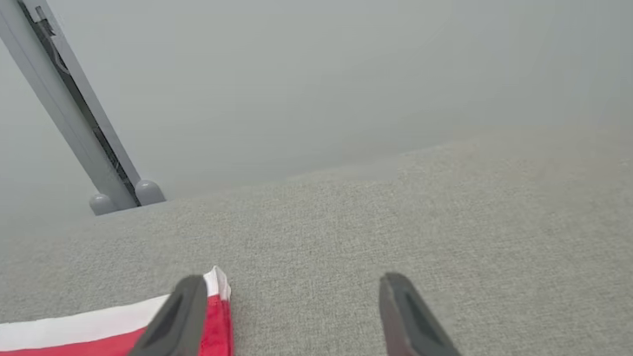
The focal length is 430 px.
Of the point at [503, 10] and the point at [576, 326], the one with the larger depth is the point at [503, 10].
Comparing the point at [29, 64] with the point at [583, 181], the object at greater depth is the point at [29, 64].
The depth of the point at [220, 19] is 52.2 cm.
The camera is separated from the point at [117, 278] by 27.0 cm.
